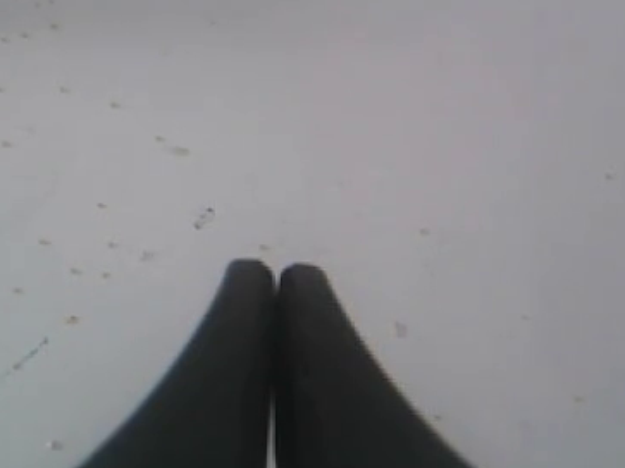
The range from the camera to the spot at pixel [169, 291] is 10 inches.
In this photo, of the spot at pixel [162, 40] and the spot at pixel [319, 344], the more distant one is the spot at pixel [162, 40].
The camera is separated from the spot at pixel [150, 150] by 10 inches.
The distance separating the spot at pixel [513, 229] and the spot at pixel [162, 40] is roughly 5 inches.
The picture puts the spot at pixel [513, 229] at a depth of 10 inches.
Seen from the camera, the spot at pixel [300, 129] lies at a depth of 10 inches.
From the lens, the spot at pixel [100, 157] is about 10 inches away.
